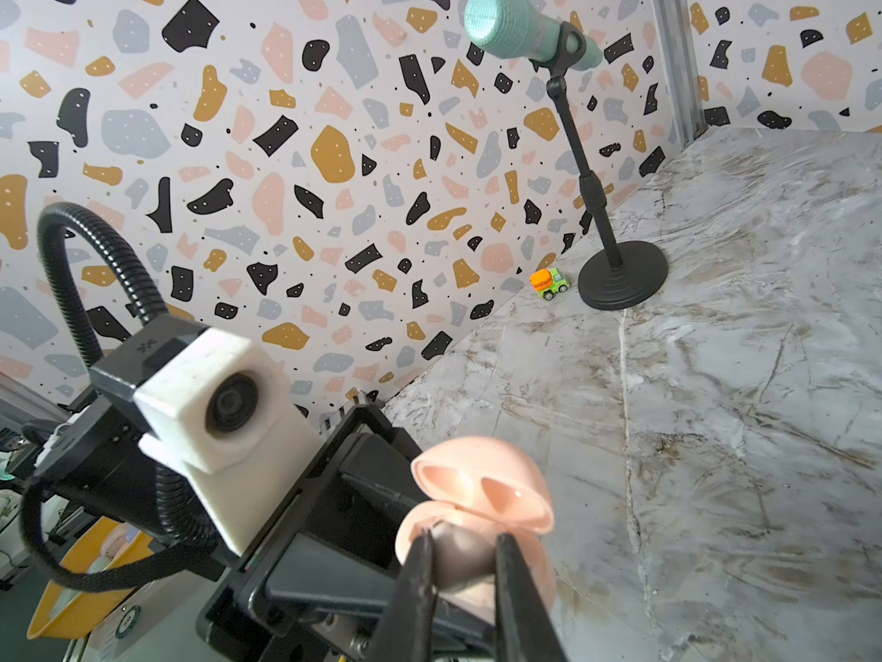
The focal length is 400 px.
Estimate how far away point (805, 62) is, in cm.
53.4
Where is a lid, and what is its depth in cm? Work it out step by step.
Pixel: (475, 472)
Edge pixels: (421, 453), (549, 498)
Size in the image = √((549 − 421)² + (498 − 453)²) = 136 px
Physical size ≈ 4.2 cm
Depth = focal length × physical size ÷ size in the image = 400 × 4.2 ÷ 136 = 12.4 cm
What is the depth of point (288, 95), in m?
0.504
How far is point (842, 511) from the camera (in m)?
0.284
